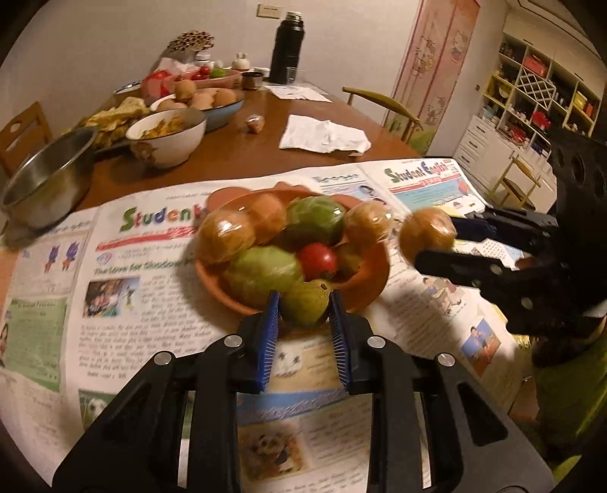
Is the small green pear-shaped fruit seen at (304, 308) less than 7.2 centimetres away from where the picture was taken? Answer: no
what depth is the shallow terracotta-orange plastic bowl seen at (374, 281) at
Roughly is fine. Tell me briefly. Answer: 18 centimetres or so.
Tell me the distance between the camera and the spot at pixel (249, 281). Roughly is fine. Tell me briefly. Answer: Depth: 14 centimetres.
